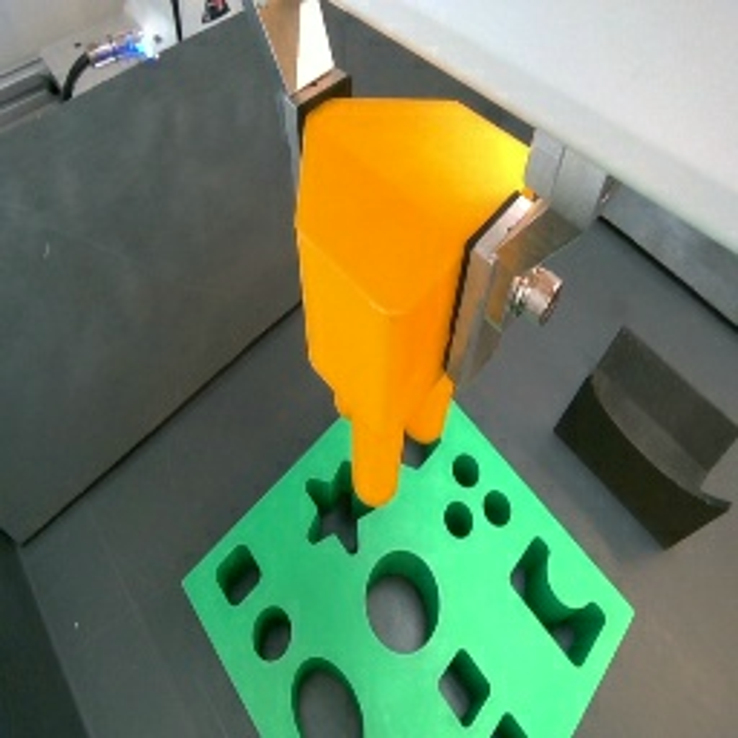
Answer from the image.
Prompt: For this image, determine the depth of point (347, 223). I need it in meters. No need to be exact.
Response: 0.11 m

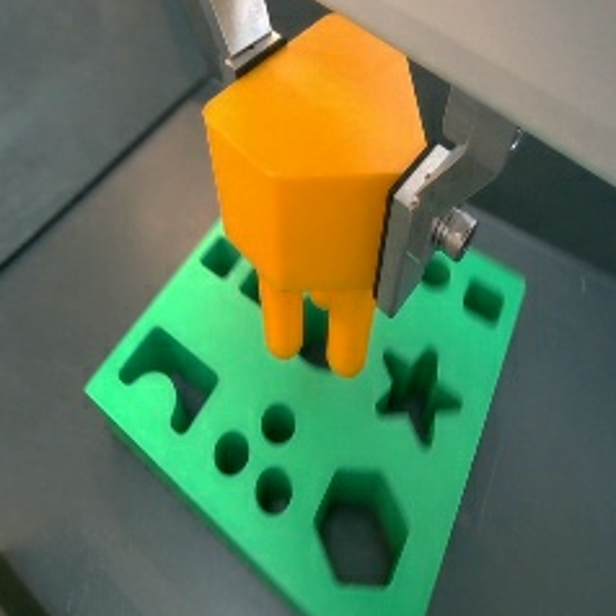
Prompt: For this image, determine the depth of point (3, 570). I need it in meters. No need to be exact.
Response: 0.24 m

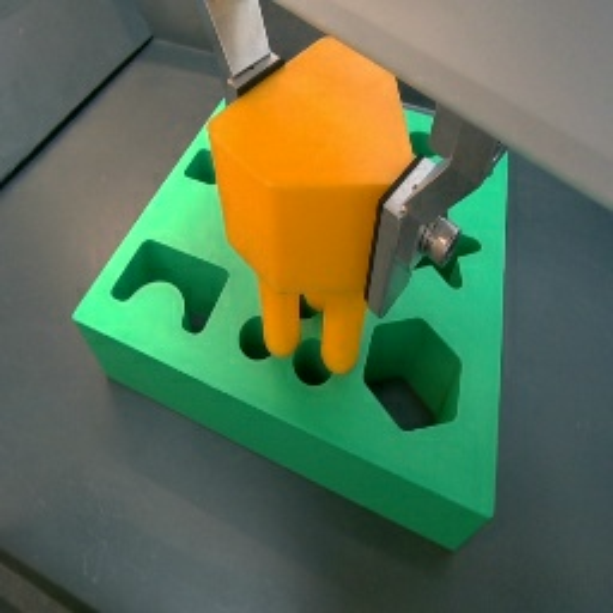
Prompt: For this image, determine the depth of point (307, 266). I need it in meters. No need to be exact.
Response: 0.13 m

